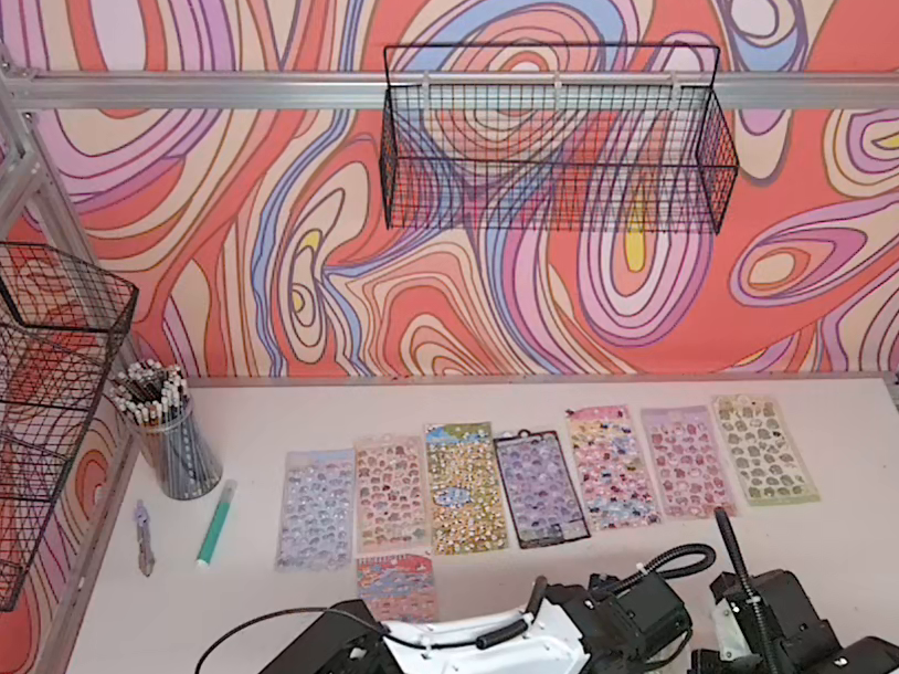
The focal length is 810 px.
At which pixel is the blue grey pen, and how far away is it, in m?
(141, 517), 1.057 m
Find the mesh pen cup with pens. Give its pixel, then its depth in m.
(149, 396), 0.994 m
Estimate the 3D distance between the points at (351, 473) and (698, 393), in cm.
51.6
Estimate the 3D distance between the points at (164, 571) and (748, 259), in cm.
87.6
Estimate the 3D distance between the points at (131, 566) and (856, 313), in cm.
105.9
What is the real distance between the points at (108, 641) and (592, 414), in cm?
70.3
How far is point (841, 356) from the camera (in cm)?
125.1
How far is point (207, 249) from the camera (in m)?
1.089
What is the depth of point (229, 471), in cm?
112.6
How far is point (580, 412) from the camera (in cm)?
119.3
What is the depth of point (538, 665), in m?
0.593
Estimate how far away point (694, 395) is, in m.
1.193
